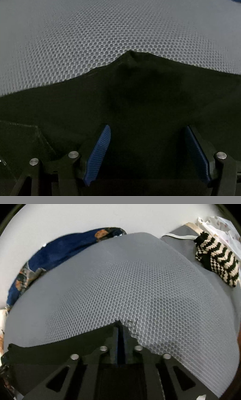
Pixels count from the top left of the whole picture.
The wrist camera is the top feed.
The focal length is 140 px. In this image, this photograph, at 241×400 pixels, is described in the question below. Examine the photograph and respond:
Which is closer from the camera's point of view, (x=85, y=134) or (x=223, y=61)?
(x=85, y=134)

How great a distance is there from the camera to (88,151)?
3.22 inches

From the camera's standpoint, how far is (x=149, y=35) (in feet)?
0.58

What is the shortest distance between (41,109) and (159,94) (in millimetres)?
116

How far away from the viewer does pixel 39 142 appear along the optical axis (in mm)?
112

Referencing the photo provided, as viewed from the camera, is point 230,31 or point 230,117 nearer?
point 230,117

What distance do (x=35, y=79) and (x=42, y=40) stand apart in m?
0.06

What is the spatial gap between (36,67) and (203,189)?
221mm

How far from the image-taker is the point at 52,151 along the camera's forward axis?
0.11 meters

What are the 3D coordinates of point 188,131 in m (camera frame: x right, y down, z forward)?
(0.052, 0.027, 0.101)

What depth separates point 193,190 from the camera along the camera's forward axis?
101 mm

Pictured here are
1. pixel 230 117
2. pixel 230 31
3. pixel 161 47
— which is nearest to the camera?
pixel 230 117

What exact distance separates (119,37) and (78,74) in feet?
0.23

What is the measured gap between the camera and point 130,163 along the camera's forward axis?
4.41 inches

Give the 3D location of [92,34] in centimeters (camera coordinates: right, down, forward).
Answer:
(-3.8, -8.0, 17.2)

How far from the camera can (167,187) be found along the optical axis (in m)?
0.10

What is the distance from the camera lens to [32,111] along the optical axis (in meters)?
0.12
